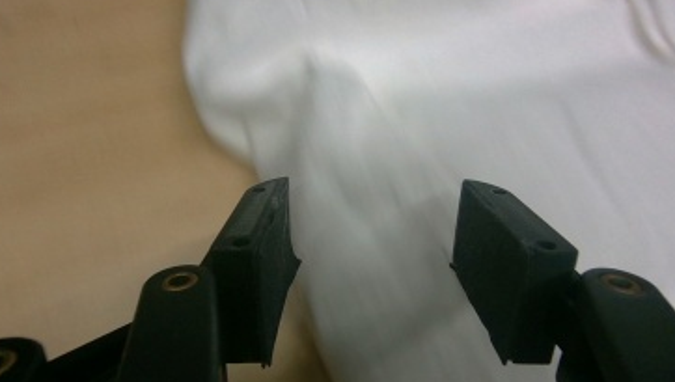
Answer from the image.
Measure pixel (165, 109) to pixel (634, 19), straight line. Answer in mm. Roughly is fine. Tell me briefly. Around 240 mm.
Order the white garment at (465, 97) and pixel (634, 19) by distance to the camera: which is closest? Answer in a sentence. The white garment at (465, 97) is the nearer one.
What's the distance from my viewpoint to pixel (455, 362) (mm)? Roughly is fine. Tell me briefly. Somewhere near 113 mm.
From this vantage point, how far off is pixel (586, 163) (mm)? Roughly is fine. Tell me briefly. About 167 mm.
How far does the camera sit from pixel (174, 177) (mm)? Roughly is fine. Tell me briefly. Roughly 159 mm from the viewpoint.
